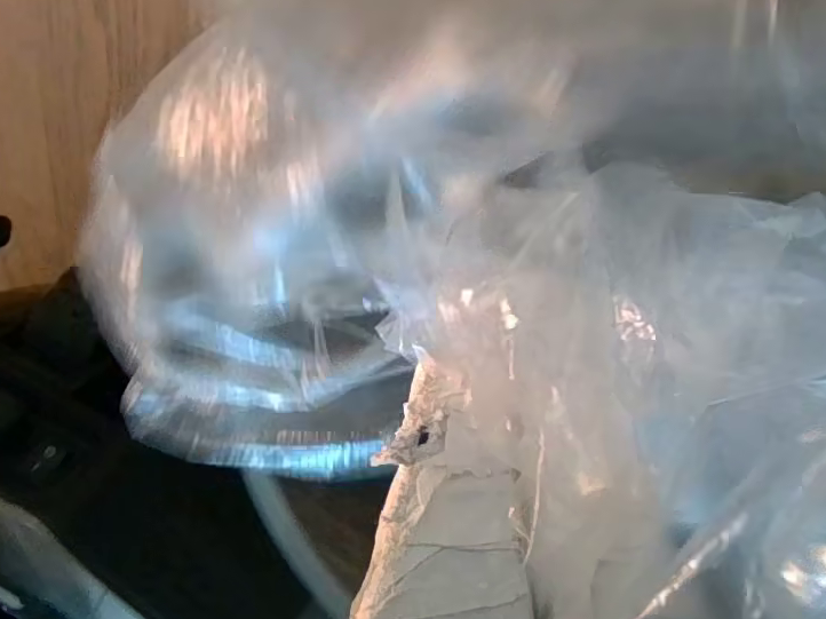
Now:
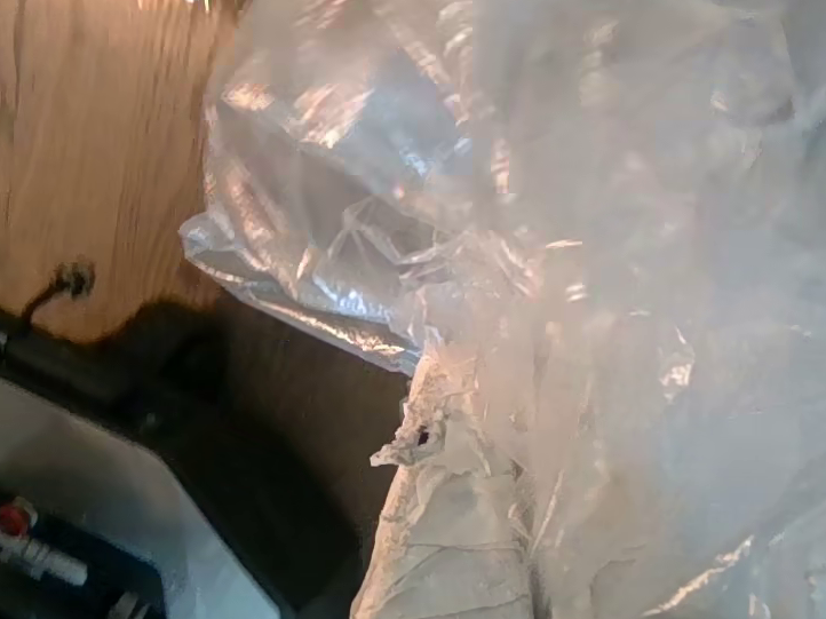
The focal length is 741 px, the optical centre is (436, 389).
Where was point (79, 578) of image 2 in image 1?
[15, 604]
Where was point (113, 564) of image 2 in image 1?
[38, 606]
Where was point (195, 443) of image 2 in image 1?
[97, 489]
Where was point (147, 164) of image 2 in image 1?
[61, 73]
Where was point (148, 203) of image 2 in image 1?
[74, 123]
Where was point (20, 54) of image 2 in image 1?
out of view
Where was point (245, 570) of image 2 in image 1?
out of view
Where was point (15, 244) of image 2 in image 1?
out of view
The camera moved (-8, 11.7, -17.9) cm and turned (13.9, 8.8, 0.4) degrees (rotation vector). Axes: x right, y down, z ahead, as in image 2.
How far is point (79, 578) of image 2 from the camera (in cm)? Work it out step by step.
Match in image 1: (15, 604)
Lens distortion: small
Corrected for the turn = (15, 604) rotated by (-13.9, -8.8, -0.4) degrees = (-214, 864)
Parallax in x = -214 - 79 = -293 px
Pixels from centre = -214 - 436 = -650 px
Depth = (focal length * move right - pixels from centre * move ahead) / parallax = (741 * (-8) - (-650) * (-17.9)) / (-293) = (-5928 - 11635) / (-293) = -17563 / (-293) = 59.9 cm
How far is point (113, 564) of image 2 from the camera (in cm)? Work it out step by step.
Match in image 1: (38, 606)
Lens distortion: small
Corrected for the turn = (38, 606) rotated by (-13.9, -8.8, -0.4) degrees = (-183, 864)
Parallax in y = 864 - 564 = 300 px
Pixels from centre = 864 - 389 = 475 px
Depth = (focal length * move down - pixels from centre * move ahead) / parallax = (741 * 11.7 - 475 * (-17.9)) / 300 = (8669.7 - (-8502.5)) / 300 = 17172.2 / 300 = 57.2 cm
